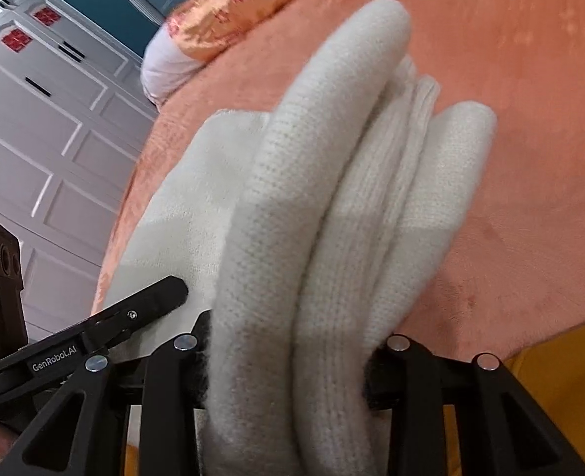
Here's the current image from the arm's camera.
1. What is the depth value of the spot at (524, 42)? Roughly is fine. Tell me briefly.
The spot at (524, 42) sits about 0.21 metres away.
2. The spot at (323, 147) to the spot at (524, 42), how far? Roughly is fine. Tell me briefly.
About 0.33 metres, straight-line.
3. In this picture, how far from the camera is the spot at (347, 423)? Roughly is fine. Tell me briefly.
Close to 0.07 metres.
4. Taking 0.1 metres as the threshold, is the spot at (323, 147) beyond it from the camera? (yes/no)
no
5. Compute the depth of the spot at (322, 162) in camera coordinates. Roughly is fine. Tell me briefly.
Around 0.07 metres.
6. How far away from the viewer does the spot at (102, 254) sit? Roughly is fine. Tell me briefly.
It's about 1.34 metres away.
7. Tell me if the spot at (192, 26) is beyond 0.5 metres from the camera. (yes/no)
yes
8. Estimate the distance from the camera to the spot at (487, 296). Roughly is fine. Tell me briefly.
The depth is 0.18 metres.
